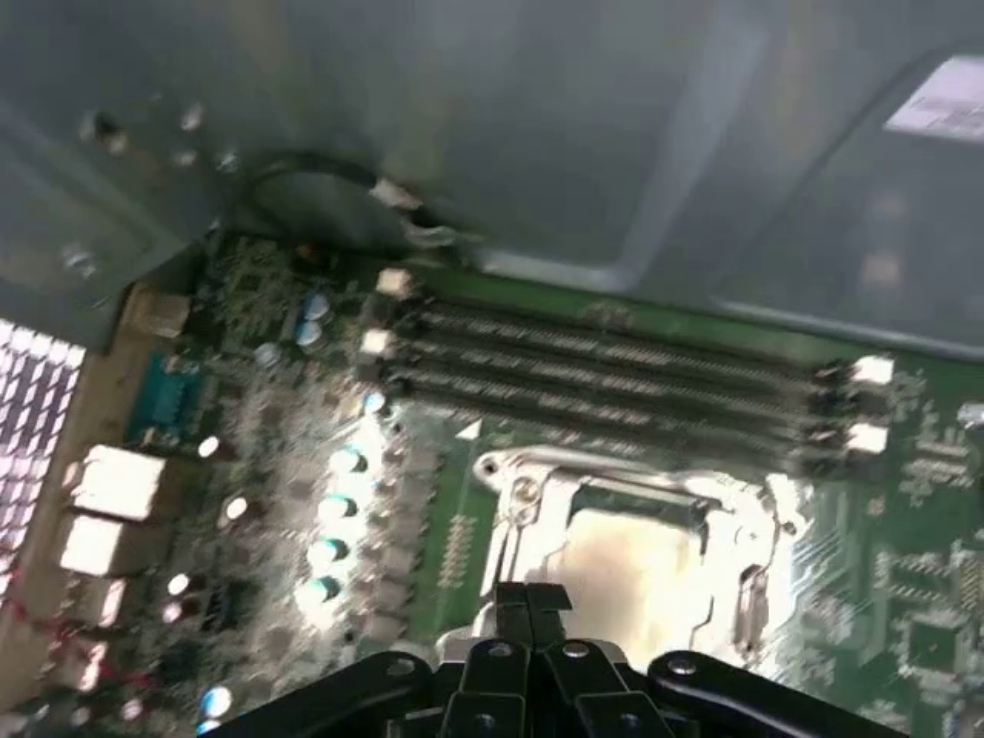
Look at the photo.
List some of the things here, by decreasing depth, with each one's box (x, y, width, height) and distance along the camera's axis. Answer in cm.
1. silver capacitor: [303, 292, 28, 29], 20.4 cm
2. silver capacitor: [295, 321, 31, 31], 20.2 cm
3. black RAM slot: [411, 304, 412, 97], 20.1 cm
4. black RAM slot: [387, 369, 454, 105], 20.1 cm
5. black RAM slot: [409, 332, 421, 102], 19.9 cm
6. green motherboard: [114, 235, 870, 503], 19.3 cm
7. white port connector: [377, 268, 37, 32], 19.3 cm
8. white port connector: [360, 329, 32, 28], 18.9 cm
9. black cable: [220, 151, 226, 87], 18.4 cm
10. white port connector: [852, 355, 43, 31], 18.0 cm
11. white port connector: [847, 423, 42, 32], 17.6 cm
12. white port connector: [72, 444, 94, 77], 17.3 cm

